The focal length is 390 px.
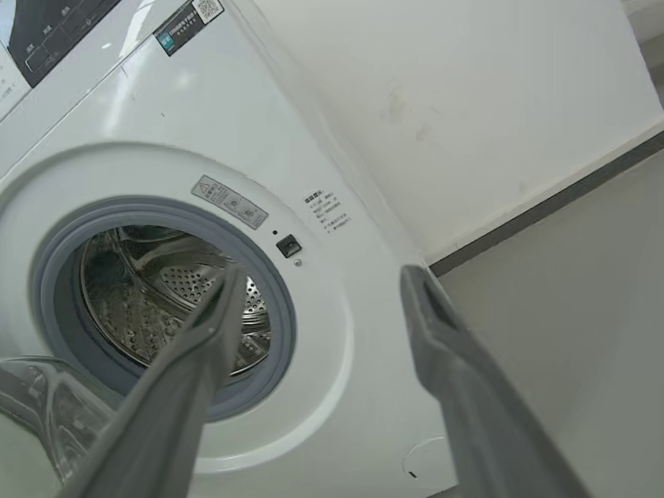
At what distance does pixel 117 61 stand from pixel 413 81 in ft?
2.367

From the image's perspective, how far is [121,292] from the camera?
0.805m

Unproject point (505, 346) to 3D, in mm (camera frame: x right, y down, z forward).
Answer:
(347, 197, 802)

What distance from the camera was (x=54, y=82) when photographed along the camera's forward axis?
37.9 cm

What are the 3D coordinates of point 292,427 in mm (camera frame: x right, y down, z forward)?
(-59, 262, 569)

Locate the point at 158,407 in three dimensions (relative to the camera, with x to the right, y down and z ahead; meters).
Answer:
(-0.033, 0.030, 0.071)

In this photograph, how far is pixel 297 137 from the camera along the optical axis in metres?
0.387

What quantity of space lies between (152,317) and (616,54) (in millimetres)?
1211

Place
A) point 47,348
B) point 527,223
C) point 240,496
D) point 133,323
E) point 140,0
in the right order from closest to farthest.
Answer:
point 140,0
point 47,348
point 240,496
point 133,323
point 527,223

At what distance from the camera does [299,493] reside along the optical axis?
0.611m

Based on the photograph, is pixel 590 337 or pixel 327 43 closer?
pixel 590 337

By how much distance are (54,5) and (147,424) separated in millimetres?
458

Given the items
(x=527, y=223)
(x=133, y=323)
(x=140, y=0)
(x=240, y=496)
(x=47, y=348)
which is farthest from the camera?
(x=527, y=223)

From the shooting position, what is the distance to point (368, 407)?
1.752 feet

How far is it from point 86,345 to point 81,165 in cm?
28.3

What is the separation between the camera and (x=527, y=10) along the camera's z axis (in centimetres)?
87.3

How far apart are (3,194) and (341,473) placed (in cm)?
58.6

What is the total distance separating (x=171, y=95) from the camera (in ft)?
1.238

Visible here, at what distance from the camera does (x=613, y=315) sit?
71.6 cm

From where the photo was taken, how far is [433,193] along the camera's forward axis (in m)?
1.042

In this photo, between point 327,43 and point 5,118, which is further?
point 327,43

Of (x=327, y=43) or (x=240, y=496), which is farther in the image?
(x=327, y=43)

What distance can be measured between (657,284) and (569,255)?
0.199 metres
